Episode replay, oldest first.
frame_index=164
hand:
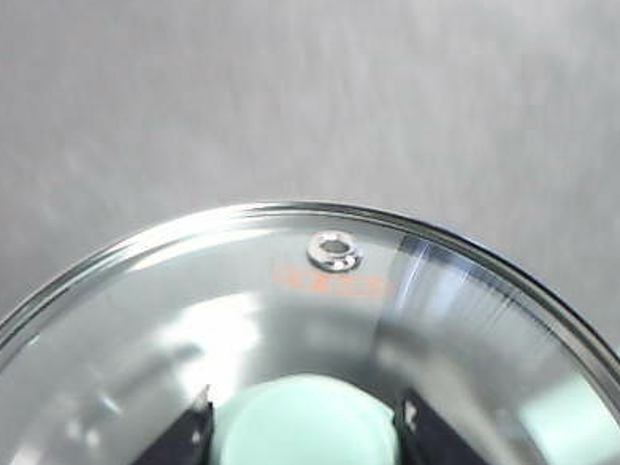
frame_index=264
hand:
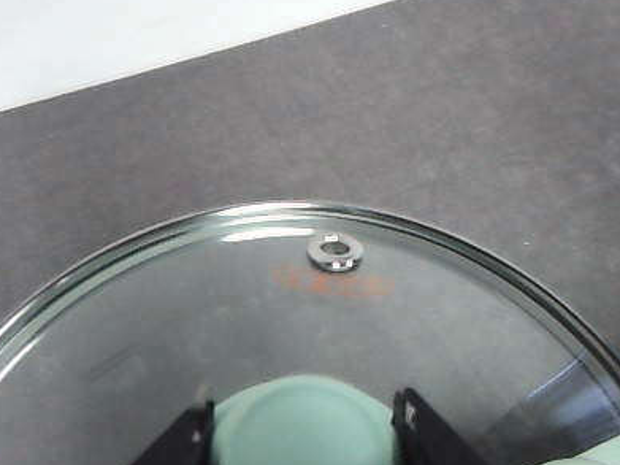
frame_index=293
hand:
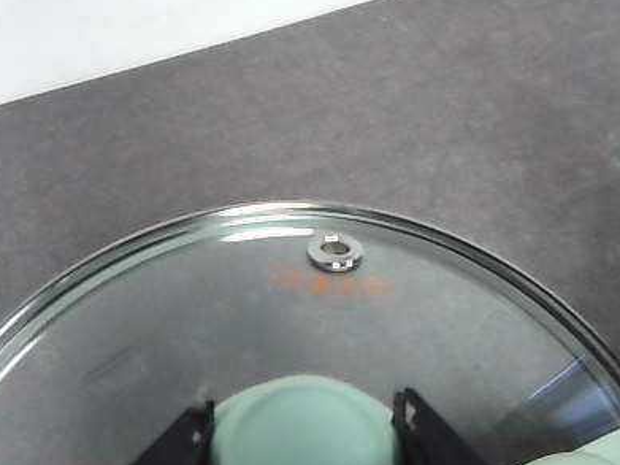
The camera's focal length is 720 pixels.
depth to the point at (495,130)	0.501 m
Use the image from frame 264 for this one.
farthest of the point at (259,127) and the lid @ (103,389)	the point at (259,127)
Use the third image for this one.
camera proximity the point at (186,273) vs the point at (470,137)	the point at (186,273)
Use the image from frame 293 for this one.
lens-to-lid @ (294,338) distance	0.167 m
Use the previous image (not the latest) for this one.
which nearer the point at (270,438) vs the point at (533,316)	the point at (270,438)
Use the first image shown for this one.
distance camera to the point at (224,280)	0.174 m
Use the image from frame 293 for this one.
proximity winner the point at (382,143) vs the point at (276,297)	the point at (276,297)
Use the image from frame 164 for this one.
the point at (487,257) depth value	0.178 m
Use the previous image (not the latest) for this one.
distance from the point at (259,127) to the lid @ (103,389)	0.361 m
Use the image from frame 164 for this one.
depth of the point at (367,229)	0.183 m
